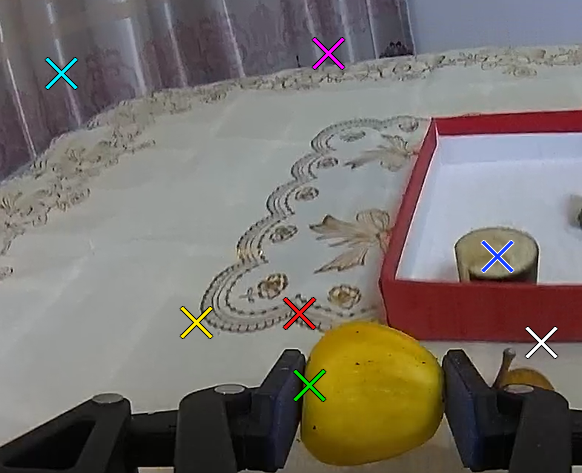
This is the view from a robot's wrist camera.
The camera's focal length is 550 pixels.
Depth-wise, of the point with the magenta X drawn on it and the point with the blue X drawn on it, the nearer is the point with the blue X drawn on it.
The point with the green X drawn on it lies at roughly 135 millimeters from the camera.
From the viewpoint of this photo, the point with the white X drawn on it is 215 millimeters away.
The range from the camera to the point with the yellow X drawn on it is 290 millimeters.
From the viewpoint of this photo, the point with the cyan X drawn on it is 868 millimeters away.
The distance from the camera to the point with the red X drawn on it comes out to 276 millimeters.
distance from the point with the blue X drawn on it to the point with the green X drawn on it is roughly 120 millimeters
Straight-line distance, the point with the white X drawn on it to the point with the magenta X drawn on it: 1159 millimeters.
